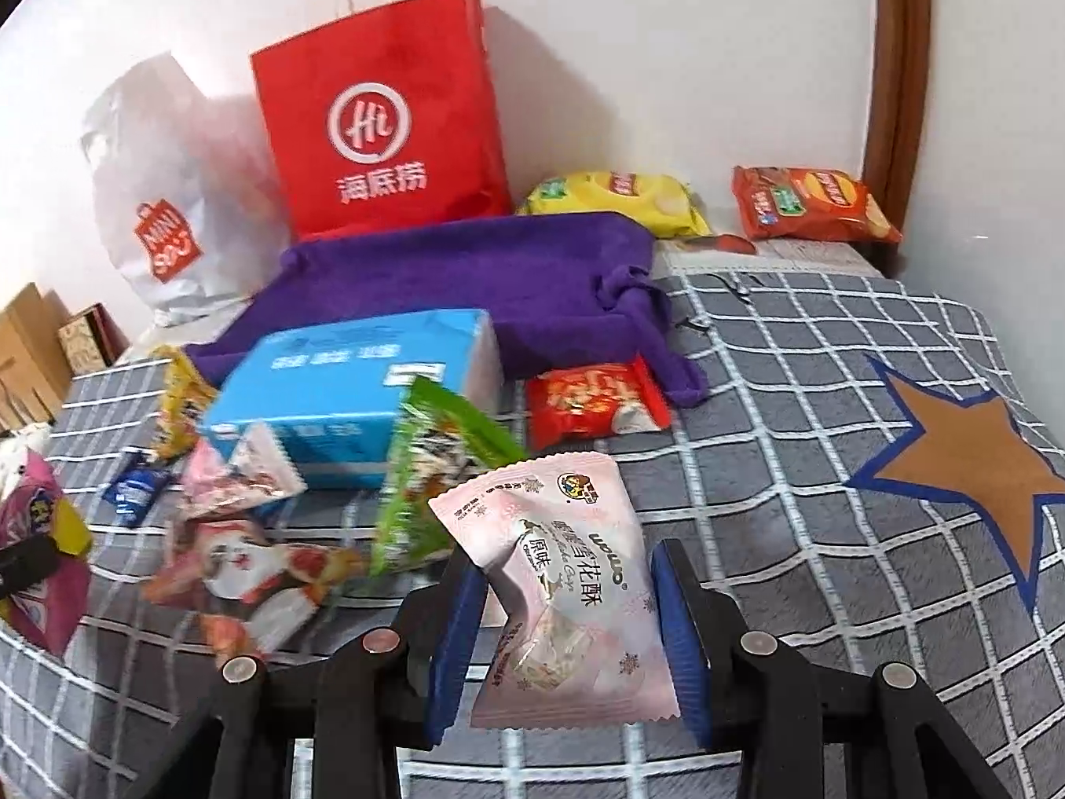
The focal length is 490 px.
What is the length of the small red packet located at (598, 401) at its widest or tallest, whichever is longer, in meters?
0.071 m
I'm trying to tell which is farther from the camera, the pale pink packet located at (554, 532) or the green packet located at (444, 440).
the green packet
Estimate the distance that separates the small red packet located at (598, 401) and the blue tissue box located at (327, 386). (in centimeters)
13.6 cm
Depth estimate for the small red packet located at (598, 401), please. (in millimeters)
247 mm
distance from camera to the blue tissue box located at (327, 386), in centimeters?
21.3 cm
